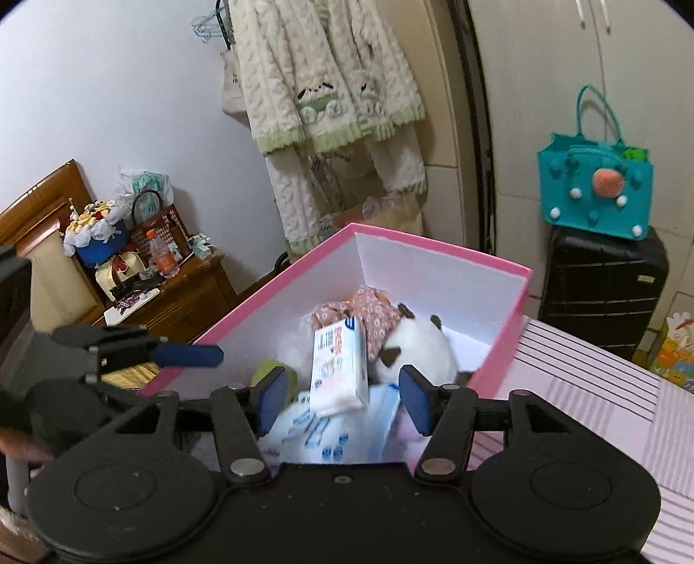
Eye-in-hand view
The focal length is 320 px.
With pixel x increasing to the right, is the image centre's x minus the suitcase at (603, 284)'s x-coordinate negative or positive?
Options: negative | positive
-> negative
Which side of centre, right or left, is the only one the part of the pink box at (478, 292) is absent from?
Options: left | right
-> left
